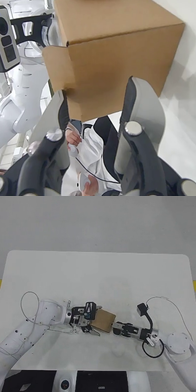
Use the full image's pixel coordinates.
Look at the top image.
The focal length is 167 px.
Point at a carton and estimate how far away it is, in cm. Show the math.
Position in the image: (121, 29)
Edge pixels: (46, 66), (183, 29)
Size in the image = √((183 − 46)² + (66 − 29)²) = 142 px
Real size ≈ 9.7 cm
Depth = focal length × real size / size in the image = 167 × 9.7 / 142 = 11.4 cm
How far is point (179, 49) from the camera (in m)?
0.119
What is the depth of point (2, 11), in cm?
18.6
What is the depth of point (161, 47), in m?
0.117
